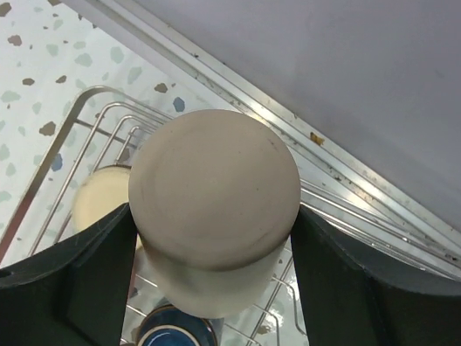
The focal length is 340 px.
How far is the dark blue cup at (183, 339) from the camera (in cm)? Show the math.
Real size ≈ 5.8 cm
Edges: (136, 339), (216, 339)
Size in pixels = 216 - 136 = 80 px
Distance = focal length · real size / size in pixels = 340 · 5.8 / 80 = 24.6 cm
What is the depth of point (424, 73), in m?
0.19
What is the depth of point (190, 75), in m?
0.38
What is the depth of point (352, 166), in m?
0.38
